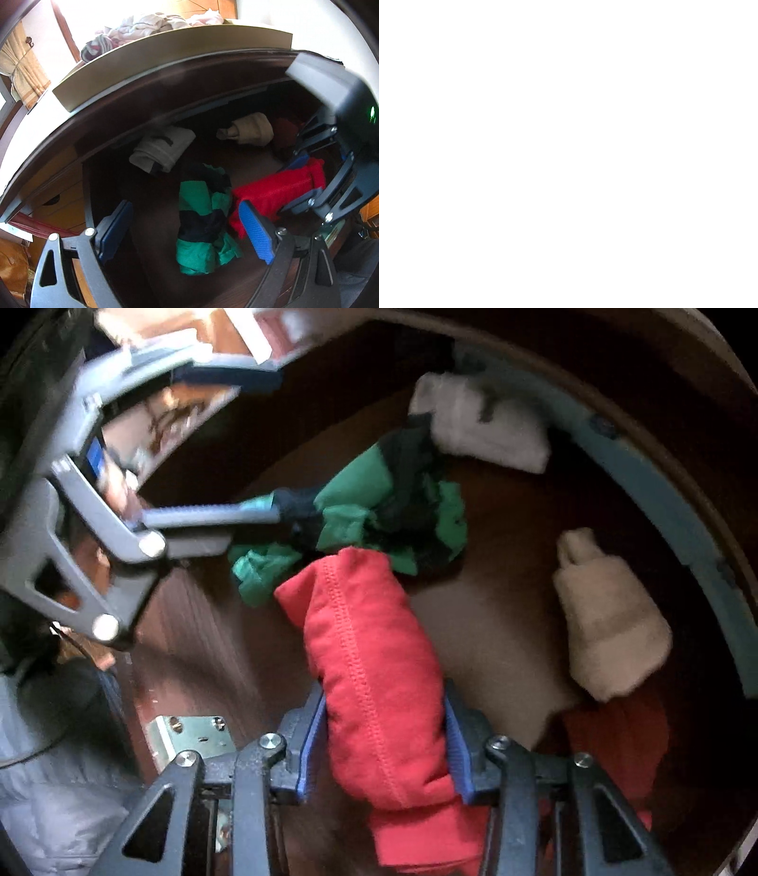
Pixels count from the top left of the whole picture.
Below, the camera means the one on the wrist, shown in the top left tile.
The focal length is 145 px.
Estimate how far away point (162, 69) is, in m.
0.096
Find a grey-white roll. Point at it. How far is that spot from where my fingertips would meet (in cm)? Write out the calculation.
Where the fingertips would meet: at (185, 199), depth ≈ 13.1 cm
Grey-white roll: at (164, 149), depth ≈ 19.9 cm
Forward = object depth - fingertip depth = 19.9 - 13.1 = 6.8 cm
Right of the fingertips ≈ -2.9 cm
Down from the fingertips ≈ -5.3 cm
Total distance = √(forward² + right² + down²) = √(6.8² + (-2.9)² + (-5.3)²) = 9.1 cm
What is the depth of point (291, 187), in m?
0.114
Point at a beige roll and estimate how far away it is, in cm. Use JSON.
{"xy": [251, 129], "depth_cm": 19.5}
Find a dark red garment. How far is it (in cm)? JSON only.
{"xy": [284, 135], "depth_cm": 18.9}
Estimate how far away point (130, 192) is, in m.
0.216
